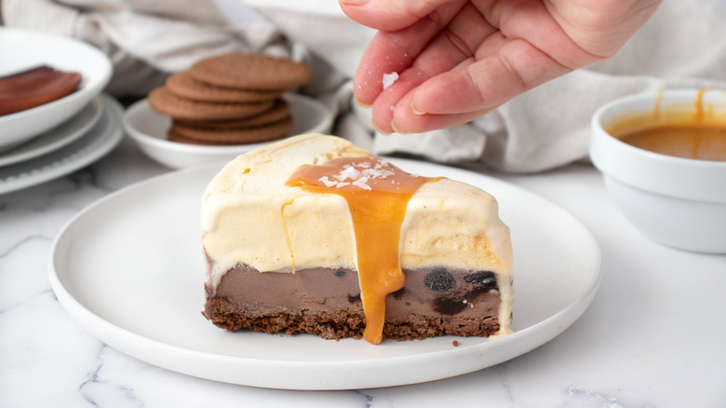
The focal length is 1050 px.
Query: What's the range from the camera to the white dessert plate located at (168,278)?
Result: 41.3 cm
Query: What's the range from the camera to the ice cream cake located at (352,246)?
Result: 37.3 cm
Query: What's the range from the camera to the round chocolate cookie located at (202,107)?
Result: 50.2 cm
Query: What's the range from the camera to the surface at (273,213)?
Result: 37.1 cm
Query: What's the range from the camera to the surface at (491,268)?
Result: 37.1 cm
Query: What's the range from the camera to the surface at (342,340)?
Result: 37.7 cm
